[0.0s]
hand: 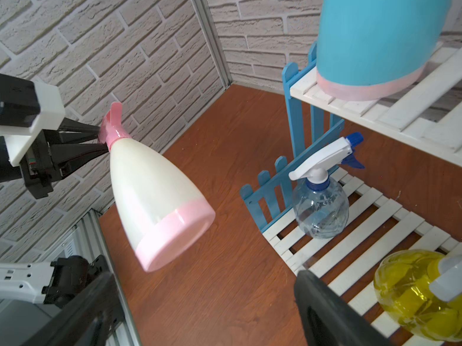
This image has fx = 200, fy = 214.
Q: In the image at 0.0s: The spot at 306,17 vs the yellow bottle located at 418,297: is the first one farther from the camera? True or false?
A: True.
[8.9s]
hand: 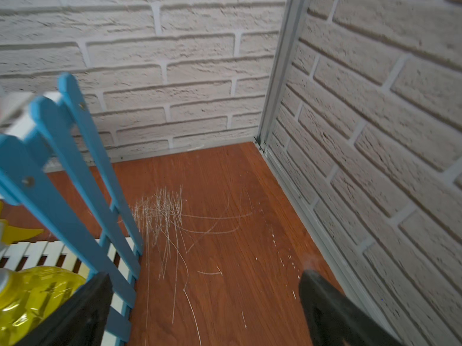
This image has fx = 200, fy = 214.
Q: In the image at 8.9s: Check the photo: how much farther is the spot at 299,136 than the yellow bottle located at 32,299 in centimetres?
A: 29.5
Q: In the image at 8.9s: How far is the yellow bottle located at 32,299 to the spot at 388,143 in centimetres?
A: 47.0
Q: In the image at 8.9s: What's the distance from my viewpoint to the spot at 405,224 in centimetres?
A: 30.0
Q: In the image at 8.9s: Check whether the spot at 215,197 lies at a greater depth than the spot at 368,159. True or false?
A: True.
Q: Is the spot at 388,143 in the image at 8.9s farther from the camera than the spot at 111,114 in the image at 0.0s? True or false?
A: True.
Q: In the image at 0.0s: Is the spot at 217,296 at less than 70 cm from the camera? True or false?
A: True.
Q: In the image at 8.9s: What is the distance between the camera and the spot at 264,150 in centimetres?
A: 61.5
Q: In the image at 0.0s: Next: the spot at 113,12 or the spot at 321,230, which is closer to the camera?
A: spot at 321,230
